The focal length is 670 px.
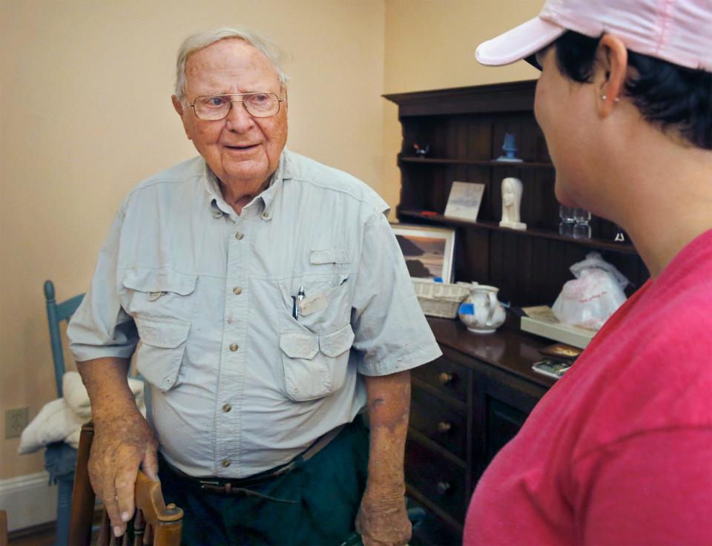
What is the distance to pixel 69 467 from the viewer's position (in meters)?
2.38

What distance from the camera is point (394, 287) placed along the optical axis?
152 cm

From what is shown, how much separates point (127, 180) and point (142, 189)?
4.42 ft

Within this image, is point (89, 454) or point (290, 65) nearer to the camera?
point (89, 454)

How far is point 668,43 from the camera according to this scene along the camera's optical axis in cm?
59

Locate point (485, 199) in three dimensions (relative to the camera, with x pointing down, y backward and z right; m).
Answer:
(-0.31, -2.79, 0.54)

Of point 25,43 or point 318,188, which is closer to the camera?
point 318,188

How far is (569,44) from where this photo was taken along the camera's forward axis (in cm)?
65

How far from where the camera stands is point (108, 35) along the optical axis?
109 inches

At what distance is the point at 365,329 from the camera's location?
5.03ft

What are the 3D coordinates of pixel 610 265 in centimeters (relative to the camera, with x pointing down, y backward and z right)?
(-3, -222, 85)

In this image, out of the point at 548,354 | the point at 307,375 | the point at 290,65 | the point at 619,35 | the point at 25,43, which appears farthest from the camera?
the point at 290,65

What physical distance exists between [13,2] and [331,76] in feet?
4.63

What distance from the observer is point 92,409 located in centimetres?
156

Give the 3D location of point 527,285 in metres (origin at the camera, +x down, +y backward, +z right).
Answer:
(0.05, -2.63, 0.68)

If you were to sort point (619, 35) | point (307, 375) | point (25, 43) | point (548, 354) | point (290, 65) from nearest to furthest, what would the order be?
point (619, 35)
point (307, 375)
point (548, 354)
point (25, 43)
point (290, 65)

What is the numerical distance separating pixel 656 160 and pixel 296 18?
2.84m

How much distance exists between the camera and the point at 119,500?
137 centimetres

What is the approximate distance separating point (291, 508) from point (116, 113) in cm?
199

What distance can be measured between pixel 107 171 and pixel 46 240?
1.25ft

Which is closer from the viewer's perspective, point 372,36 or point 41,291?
point 41,291

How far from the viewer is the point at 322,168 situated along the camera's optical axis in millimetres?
1618

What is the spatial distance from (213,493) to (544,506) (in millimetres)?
1024
